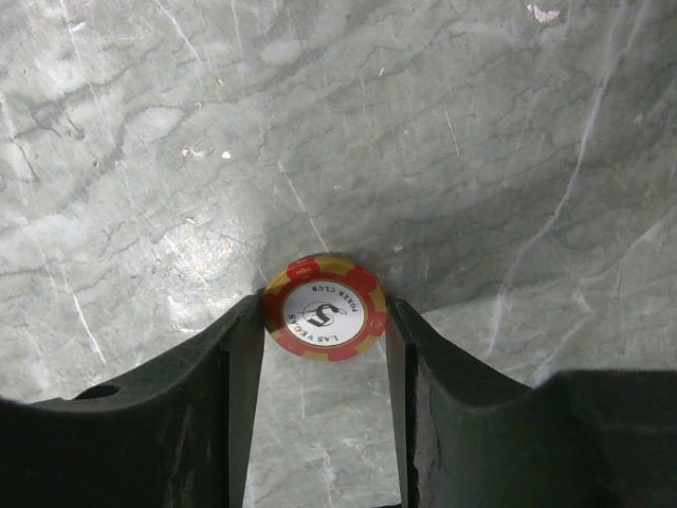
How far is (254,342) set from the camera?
0.133m

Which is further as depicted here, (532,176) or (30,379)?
(30,379)

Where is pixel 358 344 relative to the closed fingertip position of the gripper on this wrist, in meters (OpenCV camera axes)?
(0.010, 0.012, 0.001)

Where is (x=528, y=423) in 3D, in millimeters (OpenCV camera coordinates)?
(18, 16, 43)

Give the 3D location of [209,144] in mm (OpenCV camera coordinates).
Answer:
(-35, -30, 124)

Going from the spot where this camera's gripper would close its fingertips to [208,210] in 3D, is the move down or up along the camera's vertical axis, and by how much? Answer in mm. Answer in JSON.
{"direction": "up", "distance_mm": 31}

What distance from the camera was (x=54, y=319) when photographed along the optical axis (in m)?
0.159

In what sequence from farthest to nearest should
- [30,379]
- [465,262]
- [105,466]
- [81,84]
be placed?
[30,379]
[465,262]
[81,84]
[105,466]

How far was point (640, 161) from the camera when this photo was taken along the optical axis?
12.2 cm

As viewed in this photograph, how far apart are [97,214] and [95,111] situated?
3.1 centimetres

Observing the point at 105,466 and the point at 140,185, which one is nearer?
the point at 105,466

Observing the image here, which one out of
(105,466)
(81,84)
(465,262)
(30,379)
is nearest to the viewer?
(105,466)

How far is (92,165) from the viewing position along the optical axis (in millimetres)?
129

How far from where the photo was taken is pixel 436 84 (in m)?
0.114

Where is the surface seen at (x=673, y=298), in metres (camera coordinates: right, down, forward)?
(0.107, 0.014, 0.144)

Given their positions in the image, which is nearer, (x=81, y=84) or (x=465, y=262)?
(x=81, y=84)

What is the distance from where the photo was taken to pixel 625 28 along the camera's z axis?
0.106m

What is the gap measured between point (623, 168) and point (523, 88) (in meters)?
0.038

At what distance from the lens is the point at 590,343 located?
0.155 m

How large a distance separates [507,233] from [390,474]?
4.79 inches

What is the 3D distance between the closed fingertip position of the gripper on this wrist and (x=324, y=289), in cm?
1.0

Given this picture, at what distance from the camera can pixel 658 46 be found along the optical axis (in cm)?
10.7

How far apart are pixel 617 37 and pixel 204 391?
0.397 feet

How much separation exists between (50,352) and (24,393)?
0.091 feet

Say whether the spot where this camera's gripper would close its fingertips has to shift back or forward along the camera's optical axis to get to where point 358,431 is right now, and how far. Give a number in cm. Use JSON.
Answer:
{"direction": "forward", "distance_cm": 3.4}

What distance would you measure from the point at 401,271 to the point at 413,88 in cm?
5.5

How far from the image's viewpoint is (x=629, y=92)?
0.370 ft
